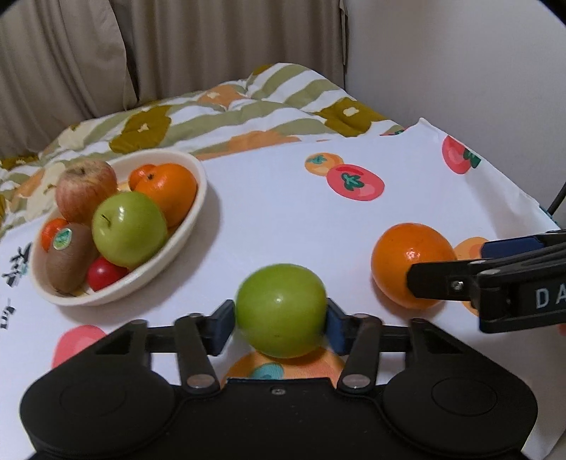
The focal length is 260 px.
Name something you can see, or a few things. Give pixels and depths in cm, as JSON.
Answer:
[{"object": "cream oval bowl", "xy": [186, 229], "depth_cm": 17.7}, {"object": "round green apple", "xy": [281, 310], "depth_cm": 11.8}]

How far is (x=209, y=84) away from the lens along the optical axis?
107.2 centimetres

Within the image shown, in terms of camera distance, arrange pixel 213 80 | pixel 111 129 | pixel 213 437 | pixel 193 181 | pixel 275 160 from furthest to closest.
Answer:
pixel 213 80
pixel 111 129
pixel 275 160
pixel 193 181
pixel 213 437

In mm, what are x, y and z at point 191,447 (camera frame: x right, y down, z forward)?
(-17, 40, 39)

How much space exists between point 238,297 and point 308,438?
92mm

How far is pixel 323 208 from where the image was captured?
0.760 ft

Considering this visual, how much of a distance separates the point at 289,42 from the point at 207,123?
0.760 m

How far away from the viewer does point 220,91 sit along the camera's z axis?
920 millimetres

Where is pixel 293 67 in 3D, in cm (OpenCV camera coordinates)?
(6.1, -69.4, 85.5)

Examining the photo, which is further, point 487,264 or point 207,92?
point 207,92

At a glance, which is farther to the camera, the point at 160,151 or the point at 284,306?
the point at 160,151

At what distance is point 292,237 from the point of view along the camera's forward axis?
21.1cm

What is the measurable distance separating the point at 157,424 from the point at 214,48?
132.7cm

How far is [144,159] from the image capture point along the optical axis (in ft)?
0.855

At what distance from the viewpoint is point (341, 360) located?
146 millimetres

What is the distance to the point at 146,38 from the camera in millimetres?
760

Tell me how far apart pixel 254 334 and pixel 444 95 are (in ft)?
2.959

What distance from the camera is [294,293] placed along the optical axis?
0.397 feet
